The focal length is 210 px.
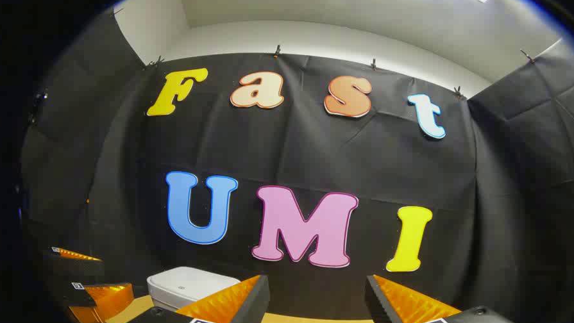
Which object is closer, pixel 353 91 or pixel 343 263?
pixel 343 263

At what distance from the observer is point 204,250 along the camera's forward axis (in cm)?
71.9

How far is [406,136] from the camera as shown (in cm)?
75.7

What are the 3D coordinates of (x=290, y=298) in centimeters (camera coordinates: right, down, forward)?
(-0.6, 62.0, 65.2)

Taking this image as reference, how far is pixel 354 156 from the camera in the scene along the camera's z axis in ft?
2.47

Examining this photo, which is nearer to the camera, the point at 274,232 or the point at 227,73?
the point at 274,232

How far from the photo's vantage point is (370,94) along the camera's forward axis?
2.739 ft

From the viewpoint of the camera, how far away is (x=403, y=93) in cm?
82.8

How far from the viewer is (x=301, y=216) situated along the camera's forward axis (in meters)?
0.71

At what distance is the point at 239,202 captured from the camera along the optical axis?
2.452 ft

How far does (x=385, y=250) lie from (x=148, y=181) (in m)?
1.06

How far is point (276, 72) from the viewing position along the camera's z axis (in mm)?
883

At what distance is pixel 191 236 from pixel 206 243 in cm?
7.6

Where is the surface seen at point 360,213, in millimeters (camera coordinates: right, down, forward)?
(269, 211, 690)

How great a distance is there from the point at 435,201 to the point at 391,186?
0.743ft

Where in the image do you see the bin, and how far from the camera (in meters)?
(188, 286), 0.366 meters

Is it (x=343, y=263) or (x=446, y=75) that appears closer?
(x=343, y=263)

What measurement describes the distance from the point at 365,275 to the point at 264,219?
472 millimetres
